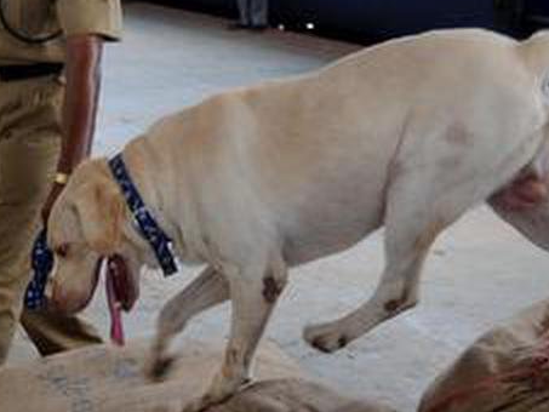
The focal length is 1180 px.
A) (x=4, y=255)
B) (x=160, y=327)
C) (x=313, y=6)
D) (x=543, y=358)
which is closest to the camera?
(x=543, y=358)

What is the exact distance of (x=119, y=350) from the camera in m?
2.62

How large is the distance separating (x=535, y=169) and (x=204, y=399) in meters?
0.73

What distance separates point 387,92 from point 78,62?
979mm

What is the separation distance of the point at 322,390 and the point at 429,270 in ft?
8.62

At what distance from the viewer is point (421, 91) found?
1.94m

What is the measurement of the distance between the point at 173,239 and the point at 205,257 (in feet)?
0.20

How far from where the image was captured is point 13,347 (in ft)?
13.2

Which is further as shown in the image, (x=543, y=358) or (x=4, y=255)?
(x=4, y=255)

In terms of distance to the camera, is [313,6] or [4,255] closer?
[4,255]

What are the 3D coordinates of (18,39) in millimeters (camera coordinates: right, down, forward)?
(-613, -402, 2887)

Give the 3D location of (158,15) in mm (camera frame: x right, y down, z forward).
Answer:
(-1446, -2388, 14838)

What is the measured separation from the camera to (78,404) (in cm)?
231

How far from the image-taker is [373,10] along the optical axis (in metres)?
11.2

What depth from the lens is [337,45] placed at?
1187 cm

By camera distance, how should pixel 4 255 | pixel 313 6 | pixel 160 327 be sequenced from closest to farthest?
pixel 160 327 < pixel 4 255 < pixel 313 6

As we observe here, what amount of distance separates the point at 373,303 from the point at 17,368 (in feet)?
2.92

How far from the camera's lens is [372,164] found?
1.96 metres

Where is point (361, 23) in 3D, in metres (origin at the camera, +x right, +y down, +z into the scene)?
(0.86, -1.80, 11.55)

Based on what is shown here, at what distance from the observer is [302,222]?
6.59 feet

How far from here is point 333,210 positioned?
6.58 ft

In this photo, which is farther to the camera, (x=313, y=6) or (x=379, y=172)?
(x=313, y=6)

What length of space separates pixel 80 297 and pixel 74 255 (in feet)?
0.24
